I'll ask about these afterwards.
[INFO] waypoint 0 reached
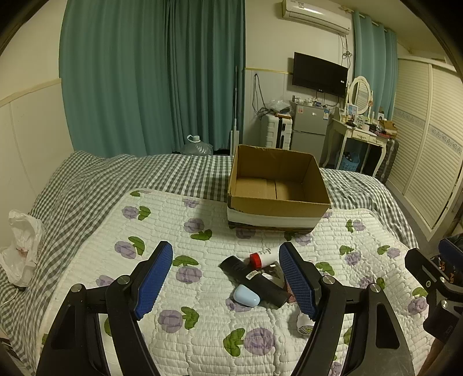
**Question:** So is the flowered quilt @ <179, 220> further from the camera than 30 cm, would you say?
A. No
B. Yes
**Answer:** B

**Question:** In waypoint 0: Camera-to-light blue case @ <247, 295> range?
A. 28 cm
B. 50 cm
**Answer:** A

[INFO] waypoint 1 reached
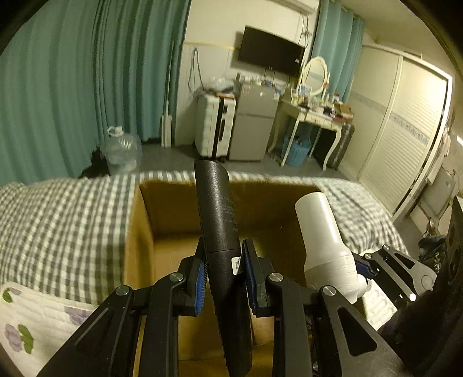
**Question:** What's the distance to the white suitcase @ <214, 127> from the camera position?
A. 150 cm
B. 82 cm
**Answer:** A

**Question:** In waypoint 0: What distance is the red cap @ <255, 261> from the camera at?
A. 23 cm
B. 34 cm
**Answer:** B

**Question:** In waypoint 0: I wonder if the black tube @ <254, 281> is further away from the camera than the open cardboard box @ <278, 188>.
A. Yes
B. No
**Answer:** B

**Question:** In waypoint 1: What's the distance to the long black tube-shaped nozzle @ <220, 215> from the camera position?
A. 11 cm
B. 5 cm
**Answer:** A

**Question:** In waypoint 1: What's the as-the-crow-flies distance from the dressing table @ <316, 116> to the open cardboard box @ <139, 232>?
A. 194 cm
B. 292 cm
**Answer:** A

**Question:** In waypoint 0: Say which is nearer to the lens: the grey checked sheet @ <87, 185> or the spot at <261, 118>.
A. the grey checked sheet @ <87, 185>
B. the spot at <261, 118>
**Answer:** A

